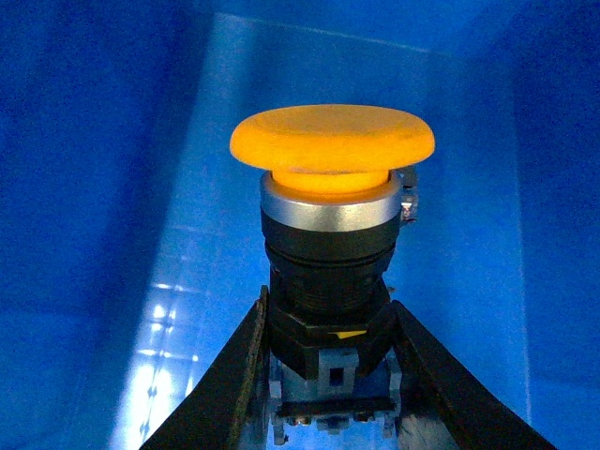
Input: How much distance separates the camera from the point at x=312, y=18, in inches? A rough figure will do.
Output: roughly 12in
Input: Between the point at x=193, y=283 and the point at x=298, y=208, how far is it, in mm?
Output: roughly 202mm
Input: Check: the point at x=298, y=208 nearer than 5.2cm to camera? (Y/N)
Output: N
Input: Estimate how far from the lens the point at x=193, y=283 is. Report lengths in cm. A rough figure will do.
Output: roughly 25cm
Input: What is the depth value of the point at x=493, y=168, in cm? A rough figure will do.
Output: roughly 30cm
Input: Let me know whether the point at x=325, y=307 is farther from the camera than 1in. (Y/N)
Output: Y
